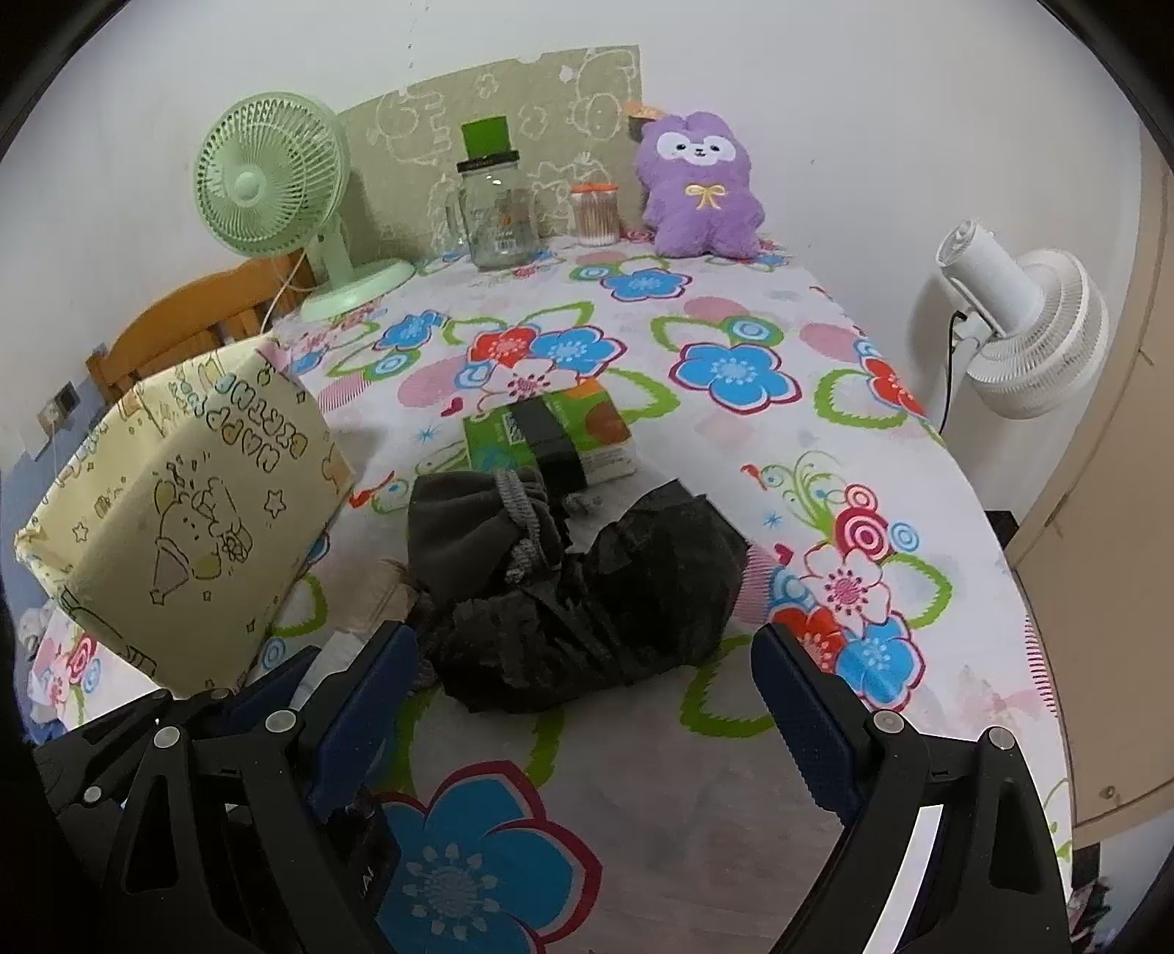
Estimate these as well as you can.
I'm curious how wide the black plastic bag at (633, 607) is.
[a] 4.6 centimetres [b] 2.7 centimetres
[a] 4.6 centimetres

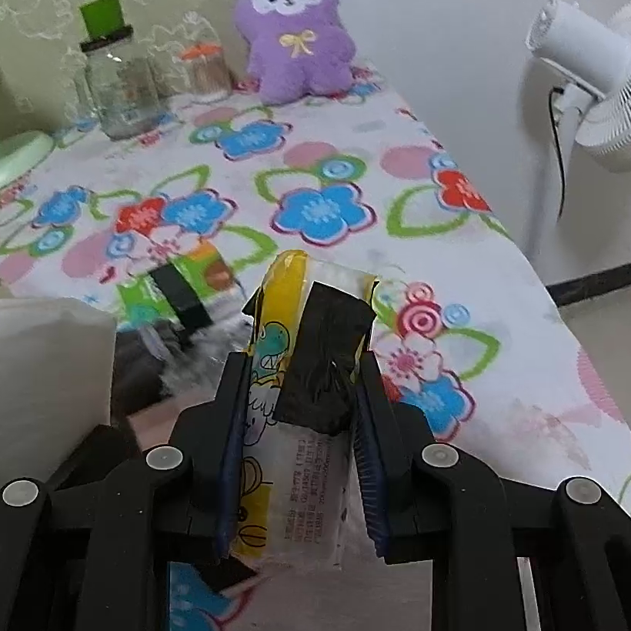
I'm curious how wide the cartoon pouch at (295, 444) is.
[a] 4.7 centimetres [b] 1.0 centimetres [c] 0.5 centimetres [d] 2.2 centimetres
[d] 2.2 centimetres

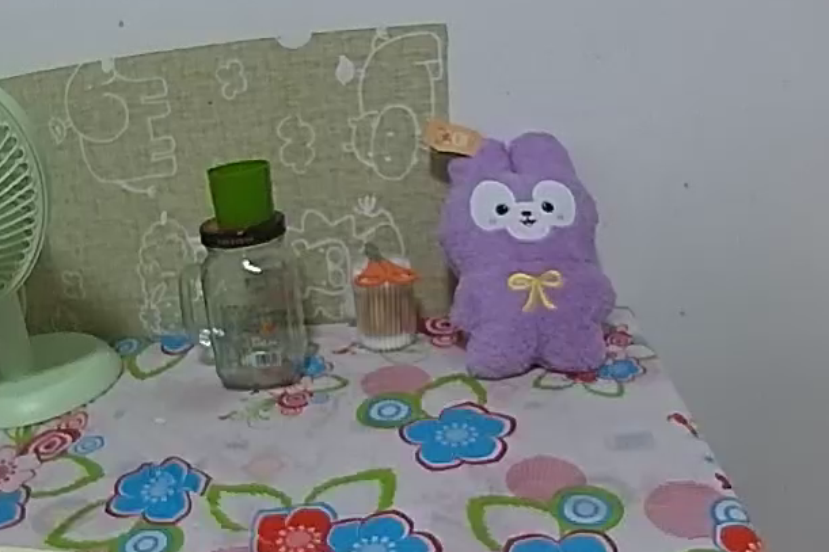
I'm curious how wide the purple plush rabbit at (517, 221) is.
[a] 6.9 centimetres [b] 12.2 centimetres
[b] 12.2 centimetres

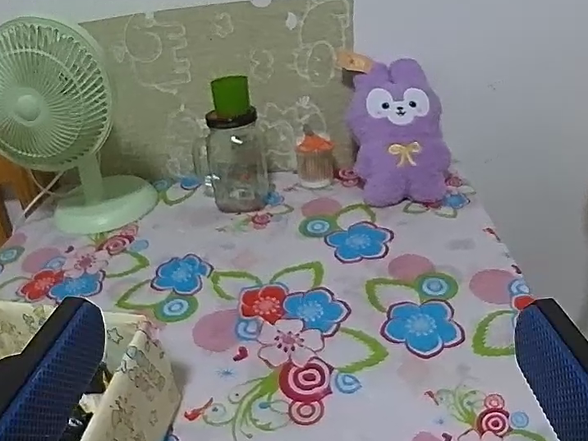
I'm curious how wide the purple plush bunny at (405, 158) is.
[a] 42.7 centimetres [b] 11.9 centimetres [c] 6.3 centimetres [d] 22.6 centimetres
[b] 11.9 centimetres

